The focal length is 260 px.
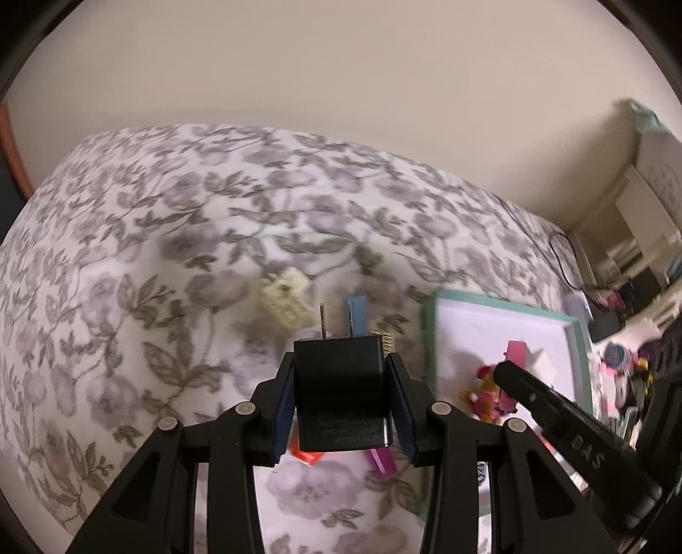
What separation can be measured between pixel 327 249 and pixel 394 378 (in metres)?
0.20

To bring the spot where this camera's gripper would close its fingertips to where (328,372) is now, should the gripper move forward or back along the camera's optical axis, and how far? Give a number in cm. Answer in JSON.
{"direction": "back", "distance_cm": 2.7}

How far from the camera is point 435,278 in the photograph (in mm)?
287

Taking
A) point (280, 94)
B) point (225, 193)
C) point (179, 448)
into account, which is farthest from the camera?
point (280, 94)

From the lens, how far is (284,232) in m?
0.28

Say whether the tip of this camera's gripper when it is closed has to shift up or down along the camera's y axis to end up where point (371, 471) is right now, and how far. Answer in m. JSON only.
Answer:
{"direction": "down", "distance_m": 0.119}

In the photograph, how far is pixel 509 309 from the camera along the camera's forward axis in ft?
0.89

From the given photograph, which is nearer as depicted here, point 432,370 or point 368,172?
point 432,370

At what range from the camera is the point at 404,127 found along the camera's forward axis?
0.38m

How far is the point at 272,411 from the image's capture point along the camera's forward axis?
80 millimetres

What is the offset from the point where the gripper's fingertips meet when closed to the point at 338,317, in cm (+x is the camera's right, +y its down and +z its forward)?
(-0.1, -1.1, 12.1)

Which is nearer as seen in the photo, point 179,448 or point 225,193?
point 179,448

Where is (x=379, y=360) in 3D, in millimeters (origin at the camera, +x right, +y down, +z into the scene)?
(16, 28, 105)

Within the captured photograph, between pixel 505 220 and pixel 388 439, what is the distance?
44.9cm

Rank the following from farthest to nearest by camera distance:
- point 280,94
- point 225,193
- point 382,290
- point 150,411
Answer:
1. point 280,94
2. point 225,193
3. point 382,290
4. point 150,411

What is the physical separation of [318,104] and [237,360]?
41.3cm

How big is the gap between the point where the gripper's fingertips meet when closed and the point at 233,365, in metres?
0.13

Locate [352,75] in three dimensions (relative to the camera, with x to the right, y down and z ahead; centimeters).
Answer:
(2.0, -35.2, 31.5)

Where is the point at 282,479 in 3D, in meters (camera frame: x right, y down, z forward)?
(-0.047, 0.154, 0.172)

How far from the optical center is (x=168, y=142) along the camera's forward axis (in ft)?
1.13

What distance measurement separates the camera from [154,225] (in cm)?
26.0

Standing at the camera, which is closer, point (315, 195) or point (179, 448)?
point (179, 448)

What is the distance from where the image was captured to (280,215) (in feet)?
0.93

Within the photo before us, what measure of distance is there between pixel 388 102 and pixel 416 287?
31.6cm

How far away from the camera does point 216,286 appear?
24.1 cm

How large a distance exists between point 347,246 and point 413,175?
0.21 meters

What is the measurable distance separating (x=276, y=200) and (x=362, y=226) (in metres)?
0.11
